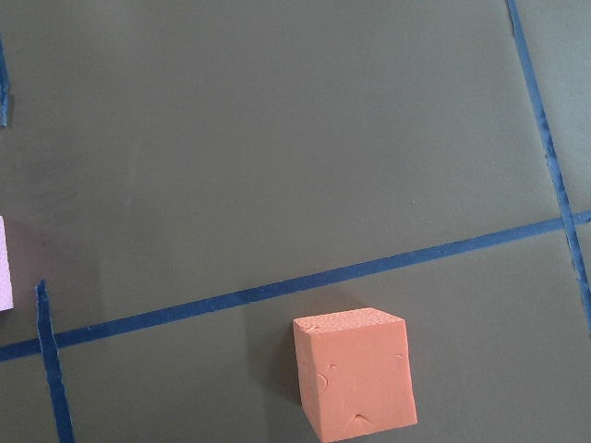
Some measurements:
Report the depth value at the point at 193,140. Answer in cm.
30.4 cm.
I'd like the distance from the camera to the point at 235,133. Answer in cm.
30.9 cm.
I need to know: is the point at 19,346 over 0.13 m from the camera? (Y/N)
Y.
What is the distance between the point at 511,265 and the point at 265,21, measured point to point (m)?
0.266 m.
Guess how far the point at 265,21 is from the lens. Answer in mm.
319 mm.
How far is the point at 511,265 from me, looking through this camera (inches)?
13.2 in.
